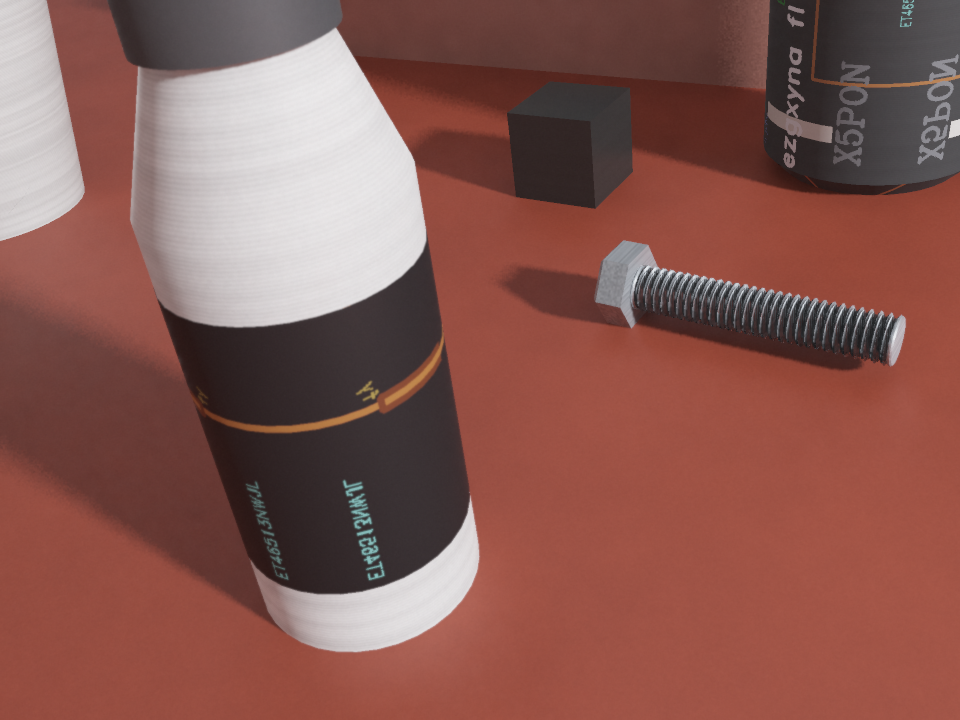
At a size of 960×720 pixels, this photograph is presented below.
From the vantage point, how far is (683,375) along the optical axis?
233 mm

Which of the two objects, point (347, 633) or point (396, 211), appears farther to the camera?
point (347, 633)

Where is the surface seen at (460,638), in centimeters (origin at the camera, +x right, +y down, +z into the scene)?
(-0.3, 5.0, 17.6)

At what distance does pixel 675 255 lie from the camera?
0.280 meters

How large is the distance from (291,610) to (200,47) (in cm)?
9.9

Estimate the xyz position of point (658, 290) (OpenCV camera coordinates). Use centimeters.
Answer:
(4.4, -1.7, 24.3)

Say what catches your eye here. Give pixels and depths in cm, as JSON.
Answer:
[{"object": "bottle", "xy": [302, 312], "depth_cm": 13.7}]

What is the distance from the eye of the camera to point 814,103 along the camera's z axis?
0.285 m

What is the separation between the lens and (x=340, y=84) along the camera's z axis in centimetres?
13.3

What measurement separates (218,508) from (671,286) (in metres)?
0.118

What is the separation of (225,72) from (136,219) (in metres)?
0.027

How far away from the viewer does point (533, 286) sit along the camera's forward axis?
0.903 feet

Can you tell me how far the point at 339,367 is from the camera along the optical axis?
0.143m

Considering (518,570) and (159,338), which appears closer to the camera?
(518,570)

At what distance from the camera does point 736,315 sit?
0.233 metres

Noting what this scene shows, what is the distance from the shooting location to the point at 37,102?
1.096 ft

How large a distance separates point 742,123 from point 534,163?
3.51 inches

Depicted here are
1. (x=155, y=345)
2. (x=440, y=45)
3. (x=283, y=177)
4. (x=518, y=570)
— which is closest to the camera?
(x=283, y=177)
